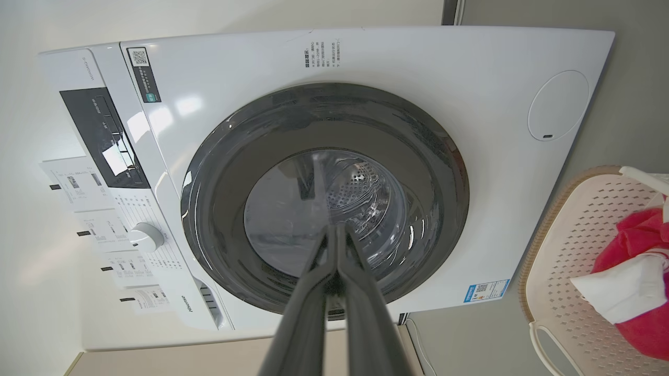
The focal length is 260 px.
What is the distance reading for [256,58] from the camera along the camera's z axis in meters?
0.315

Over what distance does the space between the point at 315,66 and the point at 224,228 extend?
0.290 meters

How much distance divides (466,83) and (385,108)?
120 millimetres

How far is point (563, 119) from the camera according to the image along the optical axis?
1.238 feet

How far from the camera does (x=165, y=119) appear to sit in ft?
1.180

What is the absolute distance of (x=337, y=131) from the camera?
0.355 metres

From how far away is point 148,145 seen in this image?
378mm

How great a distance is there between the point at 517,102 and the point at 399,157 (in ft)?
0.604

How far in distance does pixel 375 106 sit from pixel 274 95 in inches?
4.98

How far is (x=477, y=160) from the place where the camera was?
1.335 feet

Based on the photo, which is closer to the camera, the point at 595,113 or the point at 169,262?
the point at 595,113

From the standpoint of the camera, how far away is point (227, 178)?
1.244 ft

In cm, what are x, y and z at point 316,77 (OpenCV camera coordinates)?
(-2.1, -14.3, 33.0)

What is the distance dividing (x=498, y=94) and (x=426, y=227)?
23.9 cm

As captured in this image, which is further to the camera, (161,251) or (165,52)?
(161,251)

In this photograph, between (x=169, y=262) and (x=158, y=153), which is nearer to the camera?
(x=158, y=153)

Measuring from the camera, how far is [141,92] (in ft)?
1.104

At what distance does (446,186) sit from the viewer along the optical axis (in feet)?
1.348

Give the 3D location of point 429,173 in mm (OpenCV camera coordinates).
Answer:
(150, -23, 399)

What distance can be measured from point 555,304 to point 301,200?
17.92 inches

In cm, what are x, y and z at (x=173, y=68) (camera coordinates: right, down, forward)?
(-20.5, -15.5, 32.4)
